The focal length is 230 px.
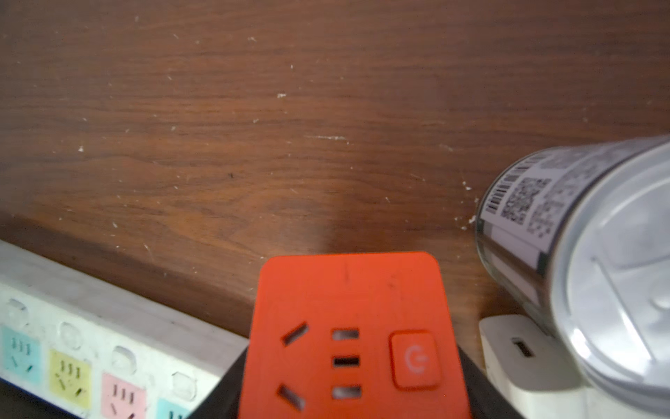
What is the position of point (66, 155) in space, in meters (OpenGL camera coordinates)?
(-0.194, 0.036, -0.165)

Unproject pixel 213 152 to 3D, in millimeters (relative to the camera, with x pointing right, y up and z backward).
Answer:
(-77, 33, -141)

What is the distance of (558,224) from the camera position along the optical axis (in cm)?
6.5

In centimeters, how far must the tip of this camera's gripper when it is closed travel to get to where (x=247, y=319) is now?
8.5

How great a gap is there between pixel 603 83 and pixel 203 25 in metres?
0.202

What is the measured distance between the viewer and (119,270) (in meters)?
0.167

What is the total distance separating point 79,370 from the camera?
14.6 cm

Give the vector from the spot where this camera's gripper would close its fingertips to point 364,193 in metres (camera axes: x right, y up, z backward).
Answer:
(0.012, 0.059, -0.032)

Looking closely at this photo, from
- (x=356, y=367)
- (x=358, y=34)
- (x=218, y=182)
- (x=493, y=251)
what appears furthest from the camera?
(x=218, y=182)

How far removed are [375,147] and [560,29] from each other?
0.302 feet

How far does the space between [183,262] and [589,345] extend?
19.4 cm

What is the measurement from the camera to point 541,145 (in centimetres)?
11.1

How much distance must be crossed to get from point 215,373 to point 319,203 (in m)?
0.102

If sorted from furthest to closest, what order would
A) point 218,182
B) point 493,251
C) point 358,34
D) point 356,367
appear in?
point 218,182
point 358,34
point 493,251
point 356,367

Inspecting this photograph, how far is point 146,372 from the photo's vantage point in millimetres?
136

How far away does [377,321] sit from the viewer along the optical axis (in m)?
0.062

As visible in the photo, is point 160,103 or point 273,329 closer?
point 273,329

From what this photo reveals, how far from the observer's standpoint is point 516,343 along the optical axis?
10.5 centimetres

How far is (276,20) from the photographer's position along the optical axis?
12.4cm

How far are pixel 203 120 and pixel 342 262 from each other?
125 millimetres

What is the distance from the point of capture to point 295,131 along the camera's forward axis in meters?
0.129

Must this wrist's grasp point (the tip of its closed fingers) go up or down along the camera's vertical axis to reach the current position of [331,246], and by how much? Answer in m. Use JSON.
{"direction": "up", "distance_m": 0.032}

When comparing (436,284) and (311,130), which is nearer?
(436,284)

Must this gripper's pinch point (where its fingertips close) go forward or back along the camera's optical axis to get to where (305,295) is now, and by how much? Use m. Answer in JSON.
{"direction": "back", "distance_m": 0.029}

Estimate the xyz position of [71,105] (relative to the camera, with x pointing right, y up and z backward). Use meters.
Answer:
(-0.183, 0.067, -0.159)

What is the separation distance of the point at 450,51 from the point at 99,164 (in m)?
0.227

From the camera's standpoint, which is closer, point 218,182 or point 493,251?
point 493,251
